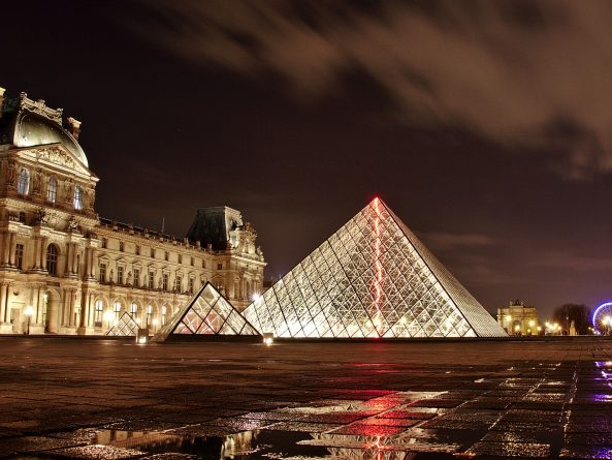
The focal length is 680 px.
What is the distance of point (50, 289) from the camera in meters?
57.7

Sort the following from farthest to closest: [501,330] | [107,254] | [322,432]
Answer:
[107,254], [501,330], [322,432]

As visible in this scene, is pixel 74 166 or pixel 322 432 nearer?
pixel 322 432

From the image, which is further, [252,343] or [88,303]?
[88,303]

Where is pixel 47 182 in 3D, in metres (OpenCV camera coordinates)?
(-21.65, -3.99, 58.24)

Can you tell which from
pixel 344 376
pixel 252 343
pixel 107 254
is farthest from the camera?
pixel 107 254

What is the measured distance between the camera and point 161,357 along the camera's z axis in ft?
50.0

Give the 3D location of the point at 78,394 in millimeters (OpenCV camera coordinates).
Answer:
(-2059, 1492, 6282)

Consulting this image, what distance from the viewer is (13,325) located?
53.4 meters

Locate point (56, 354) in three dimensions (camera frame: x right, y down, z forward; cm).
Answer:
(-610, 303, 1694)

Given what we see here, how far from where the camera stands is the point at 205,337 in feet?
107

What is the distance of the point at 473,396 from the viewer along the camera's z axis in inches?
239

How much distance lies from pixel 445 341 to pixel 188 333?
40.5 ft

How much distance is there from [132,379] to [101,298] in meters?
61.3

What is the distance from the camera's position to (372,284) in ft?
123

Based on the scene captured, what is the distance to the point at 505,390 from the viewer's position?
22.0 ft

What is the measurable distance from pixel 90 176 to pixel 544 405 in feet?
202

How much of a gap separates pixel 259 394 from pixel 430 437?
2874mm

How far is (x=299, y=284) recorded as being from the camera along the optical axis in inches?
1544

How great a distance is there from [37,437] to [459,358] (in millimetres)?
11988

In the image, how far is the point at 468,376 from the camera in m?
8.71

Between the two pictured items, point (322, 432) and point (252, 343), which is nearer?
point (322, 432)

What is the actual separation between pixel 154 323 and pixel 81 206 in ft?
62.2
